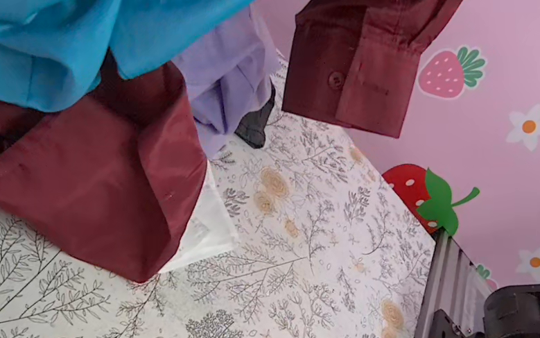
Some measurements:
[request] What's the 3D distance the spot at 344,162 to the cloth seen at 357,78, in inches?
[reply] ~14.1 in
[request] how far away is the spot at 283,310 from the spot at 138,329
(Unit: inches)
[reply] ~5.5 in
[request] Estimate depth: the cloth seen at 357,78. (Unit: inches)
[reply] ~11.8 in
[request] Is the spot at 138,329 set back farther from the camera than the spot at 256,266?
[reply] no
